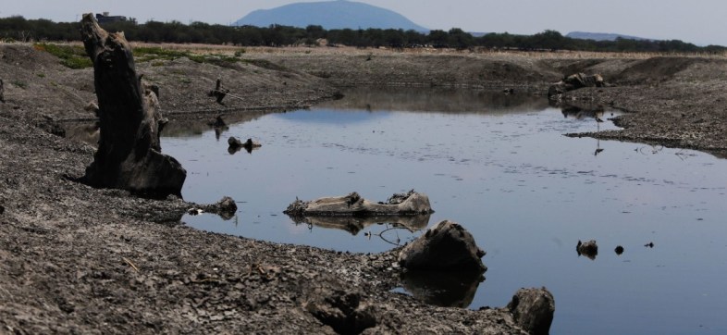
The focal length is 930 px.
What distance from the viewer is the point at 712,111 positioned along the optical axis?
5497 cm

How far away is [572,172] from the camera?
128 ft

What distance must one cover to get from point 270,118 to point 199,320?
1762 inches

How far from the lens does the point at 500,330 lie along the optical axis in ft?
58.1

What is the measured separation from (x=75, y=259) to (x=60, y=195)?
29.9 feet

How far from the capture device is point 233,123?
5634cm

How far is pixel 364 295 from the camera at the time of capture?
17781 mm

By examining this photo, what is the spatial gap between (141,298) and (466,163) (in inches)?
1057

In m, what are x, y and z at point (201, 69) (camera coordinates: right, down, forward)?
(-12.65, -7.61, 72.12)

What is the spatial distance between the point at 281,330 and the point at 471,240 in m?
8.53

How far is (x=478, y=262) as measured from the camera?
23281 millimetres

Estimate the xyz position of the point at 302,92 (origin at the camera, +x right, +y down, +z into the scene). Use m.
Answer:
(-5.19, -6.45, 79.19)

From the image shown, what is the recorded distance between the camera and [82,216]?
23.6 metres

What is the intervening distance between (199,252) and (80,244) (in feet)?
8.81

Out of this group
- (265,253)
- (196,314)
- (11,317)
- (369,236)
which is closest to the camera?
(11,317)

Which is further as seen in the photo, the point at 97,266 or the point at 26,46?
the point at 26,46

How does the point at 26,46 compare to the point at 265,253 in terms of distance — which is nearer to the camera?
the point at 265,253

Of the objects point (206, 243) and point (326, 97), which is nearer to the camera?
point (206, 243)

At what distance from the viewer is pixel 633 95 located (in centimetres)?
7662

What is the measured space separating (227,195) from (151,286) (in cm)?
1504

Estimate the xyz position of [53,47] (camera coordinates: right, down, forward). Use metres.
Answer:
(-24.59, -9.49, 73.31)

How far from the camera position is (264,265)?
18.6m

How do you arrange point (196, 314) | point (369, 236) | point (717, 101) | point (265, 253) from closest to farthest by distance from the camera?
point (196, 314) → point (265, 253) → point (369, 236) → point (717, 101)
